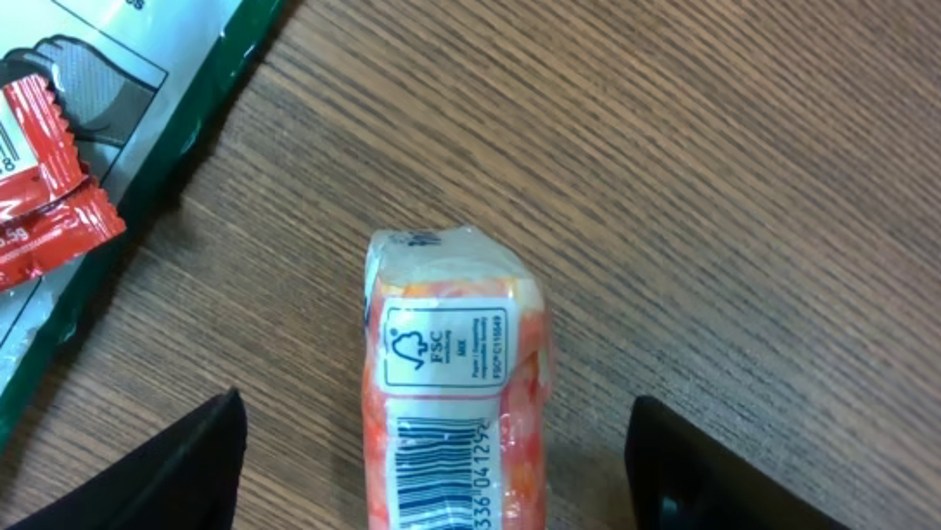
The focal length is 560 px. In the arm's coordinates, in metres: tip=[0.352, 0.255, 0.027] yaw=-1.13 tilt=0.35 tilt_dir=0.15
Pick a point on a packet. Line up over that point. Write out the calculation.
Packet: at (459, 342)
Going straight down, the gripper lands at: (434, 422)
Offset right in the image ~ 0.001 m
Offset up in the image ~ 0.019 m
Image right, in the arm's axes = (cos(yaw), sin(yaw)) = (cos(-1.13), sin(-1.13)) = (0.427, -0.904)
Image up, in the arm's axes = (-sin(yaw), cos(yaw)) = (0.904, 0.427)
Move = offset right * image right + offset up * image up = 0.001 * (0.427, -0.904) + 0.019 * (0.904, 0.427) = (0.018, 0.007) m
New position = tip + move = (0.352, 0.255) + (0.018, 0.007) = (0.370, 0.262) m
Distance to move = sqrt(0.018**2 + 0.007**2) = 0.019 m
Already lined up (within 0.02 m)? 0.019 < 0.02, so yes
